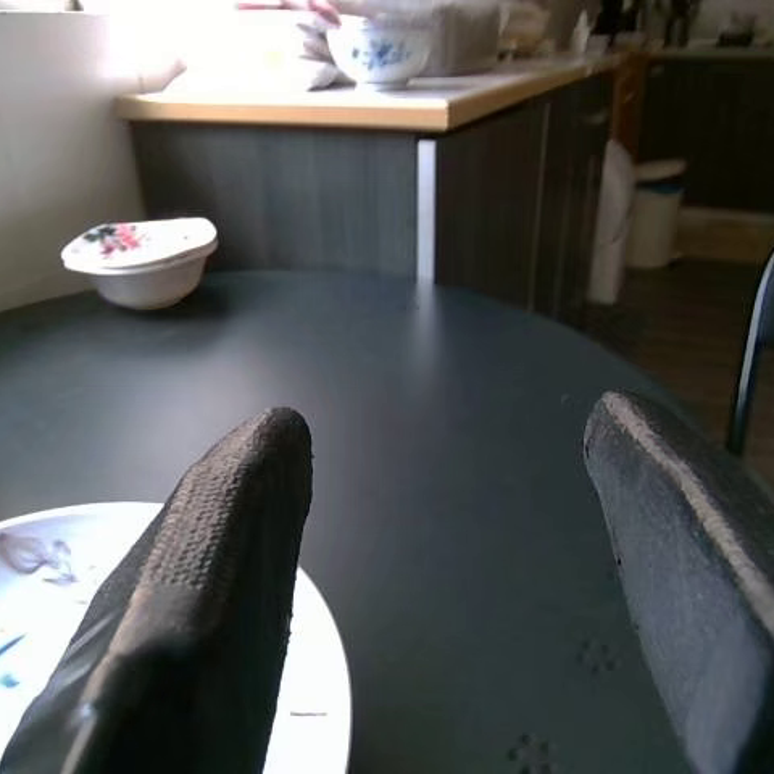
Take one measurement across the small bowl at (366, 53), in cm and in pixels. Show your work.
Real size ≈ 10.9 cm
Edge pixels: (331, 53), (429, 53)
Size in pixels = 429 − 331 = 98 px
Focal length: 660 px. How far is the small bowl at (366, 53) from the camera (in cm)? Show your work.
Distance = focal length × real size ÷ size in pixels = 660 × 10.9 ÷ 98 = 73.4 cm
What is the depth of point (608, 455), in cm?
9.4
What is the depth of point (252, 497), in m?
0.073
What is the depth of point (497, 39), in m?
0.958
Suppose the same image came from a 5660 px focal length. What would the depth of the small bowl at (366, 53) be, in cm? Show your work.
Distance = focal length × real size ÷ size in pixels = 5660 × 10.9 ÷ 98 = 629.5 cm
